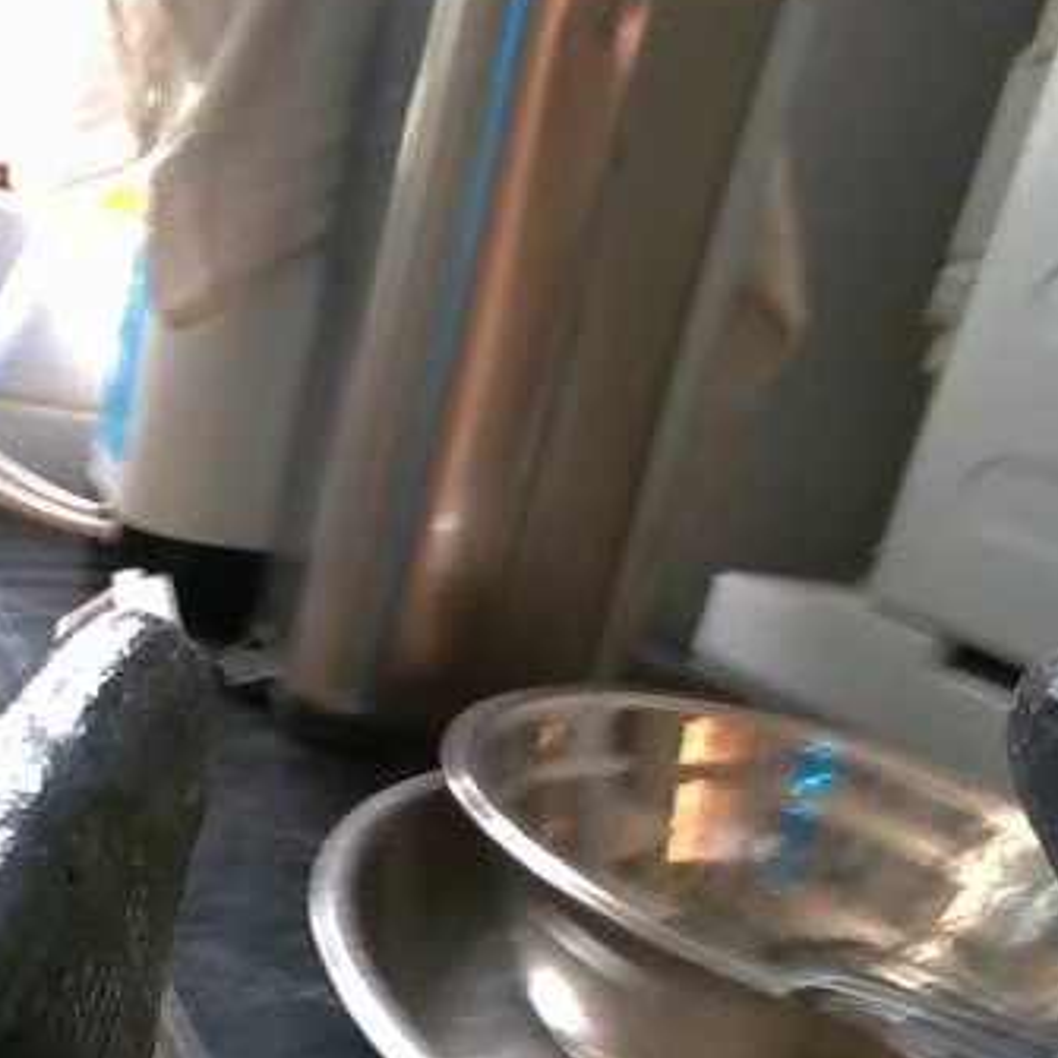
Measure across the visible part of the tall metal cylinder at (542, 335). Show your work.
True span ≈ 9.3 cm
Edge pixels: (367, 285), (671, 372)
Span in pixels = √((671 - 367)² + (372 - 285)²) = 316 px
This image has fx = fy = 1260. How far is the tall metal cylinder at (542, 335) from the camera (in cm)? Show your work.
Depth = focal length · true span / span in pixels = 1260 · 9.3 / 316 = 37.1 cm
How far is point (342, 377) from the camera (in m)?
0.38
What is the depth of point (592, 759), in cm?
27.5
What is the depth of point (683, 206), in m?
0.36
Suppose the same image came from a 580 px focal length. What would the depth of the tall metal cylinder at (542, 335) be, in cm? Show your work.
Depth = focal length · true span / span in pixels = 580 · 9.3 / 316 = 17.1 cm
